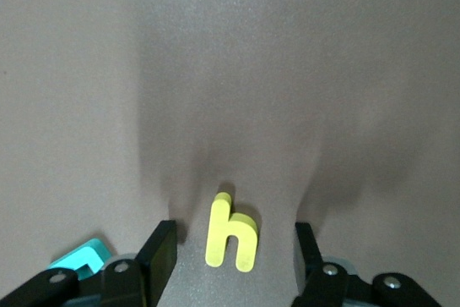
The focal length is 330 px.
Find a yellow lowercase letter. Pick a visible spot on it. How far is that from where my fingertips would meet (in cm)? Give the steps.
Where the fingertips would meet: at (234, 247), depth ≈ 16.4 cm
Yellow lowercase letter: at (215, 237), depth ≈ 15.0 cm
Ahead = object depth - fingertip depth = 15.0 - 16.4 = -1.4 cm
Right of the fingertips ≈ -0.8 cm
Down from the fingertips ≈ -1.0 cm
Straight-line distance = sqrt(ahead^2 + right^2 + down^2) = sqrt((-1.4)^2 + (-0.8)^2 + (-1.0)^2) = 1.9 cm
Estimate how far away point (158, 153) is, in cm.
15.3
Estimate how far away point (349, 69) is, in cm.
14.3
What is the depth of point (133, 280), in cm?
11.0
